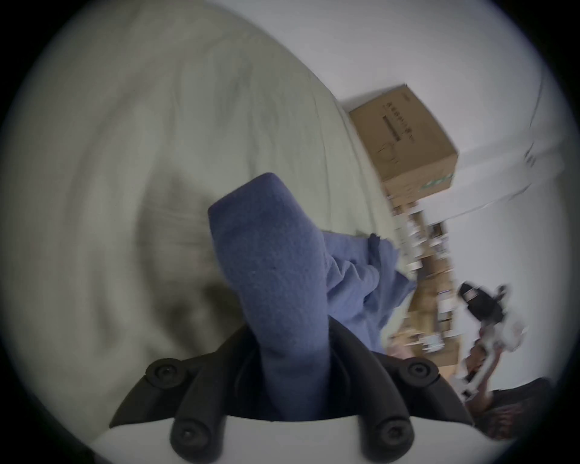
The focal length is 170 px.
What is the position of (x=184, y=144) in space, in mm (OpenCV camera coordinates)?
(-67, -56, 86)

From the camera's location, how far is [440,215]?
228.8 centimetres

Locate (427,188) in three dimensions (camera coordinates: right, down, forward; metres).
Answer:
(0.846, -0.275, 0.813)

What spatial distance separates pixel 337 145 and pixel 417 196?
38.33 inches

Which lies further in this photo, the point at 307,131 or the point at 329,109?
the point at 329,109

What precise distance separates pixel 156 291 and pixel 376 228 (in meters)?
0.432

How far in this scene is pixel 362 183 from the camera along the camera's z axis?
0.401 metres

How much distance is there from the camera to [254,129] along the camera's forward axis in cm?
14.0

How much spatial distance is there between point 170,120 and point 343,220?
226mm

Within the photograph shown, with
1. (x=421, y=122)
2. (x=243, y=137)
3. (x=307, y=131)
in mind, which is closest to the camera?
(x=243, y=137)

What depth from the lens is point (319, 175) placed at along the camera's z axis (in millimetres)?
215

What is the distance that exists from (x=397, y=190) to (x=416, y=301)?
1.093 m

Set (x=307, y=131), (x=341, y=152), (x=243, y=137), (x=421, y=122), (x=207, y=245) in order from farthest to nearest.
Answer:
(x=421, y=122) → (x=341, y=152) → (x=307, y=131) → (x=243, y=137) → (x=207, y=245)

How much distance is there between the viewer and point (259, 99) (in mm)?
158

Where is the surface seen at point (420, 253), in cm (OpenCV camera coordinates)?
(74.6, 11.8, 80.2)

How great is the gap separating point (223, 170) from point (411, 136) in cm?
104.5

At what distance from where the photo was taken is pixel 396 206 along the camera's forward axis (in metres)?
1.090

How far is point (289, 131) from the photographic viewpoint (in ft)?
0.610

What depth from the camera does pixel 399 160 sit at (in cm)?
74.5

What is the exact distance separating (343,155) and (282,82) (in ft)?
0.637

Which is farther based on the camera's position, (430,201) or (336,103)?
(430,201)

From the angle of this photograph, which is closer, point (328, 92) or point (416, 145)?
point (328, 92)

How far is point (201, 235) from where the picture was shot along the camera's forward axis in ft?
0.283
